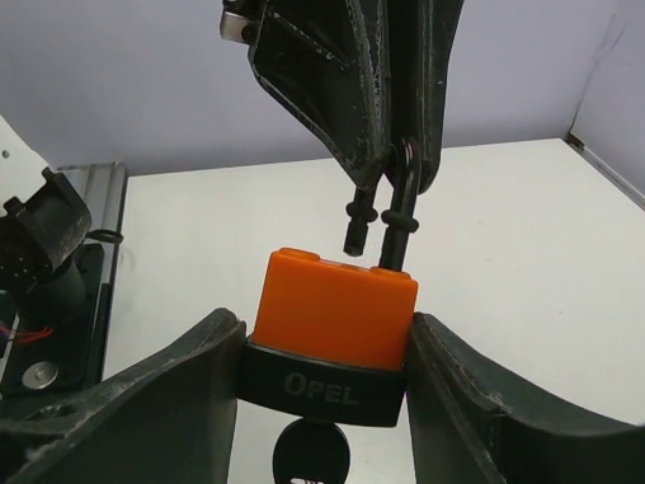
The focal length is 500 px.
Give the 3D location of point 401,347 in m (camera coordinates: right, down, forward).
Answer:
(0.022, 0.029, 0.134)

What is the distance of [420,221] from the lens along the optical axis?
2.138ft

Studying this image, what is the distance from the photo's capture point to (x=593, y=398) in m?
0.446

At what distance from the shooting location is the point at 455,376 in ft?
0.301

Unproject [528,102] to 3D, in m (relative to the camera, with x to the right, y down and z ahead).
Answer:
(0.343, -0.232, 0.826)

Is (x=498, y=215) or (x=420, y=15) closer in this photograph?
(x=420, y=15)

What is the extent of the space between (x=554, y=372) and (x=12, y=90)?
73.0 centimetres

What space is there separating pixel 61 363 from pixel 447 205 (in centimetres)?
49.7

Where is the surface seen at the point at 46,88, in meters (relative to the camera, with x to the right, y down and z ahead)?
(-0.362, -0.201, 0.663)

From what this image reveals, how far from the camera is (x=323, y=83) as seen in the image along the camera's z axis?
0.551 ft

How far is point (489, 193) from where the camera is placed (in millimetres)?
707

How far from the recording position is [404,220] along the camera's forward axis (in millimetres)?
143

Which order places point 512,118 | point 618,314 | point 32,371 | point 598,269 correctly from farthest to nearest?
point 512,118 → point 598,269 → point 618,314 → point 32,371

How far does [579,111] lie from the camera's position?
0.849 meters

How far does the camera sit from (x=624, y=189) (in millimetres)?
739

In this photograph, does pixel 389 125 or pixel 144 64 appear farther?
pixel 144 64

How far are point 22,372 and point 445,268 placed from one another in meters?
0.446

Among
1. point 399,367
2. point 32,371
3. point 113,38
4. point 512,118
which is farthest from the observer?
point 512,118

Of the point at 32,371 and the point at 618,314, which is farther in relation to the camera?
the point at 618,314

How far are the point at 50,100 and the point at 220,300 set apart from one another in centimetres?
38.4

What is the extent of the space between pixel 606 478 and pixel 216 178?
2.320 feet

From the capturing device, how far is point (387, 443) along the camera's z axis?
410 millimetres

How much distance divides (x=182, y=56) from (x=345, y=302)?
2.064 ft
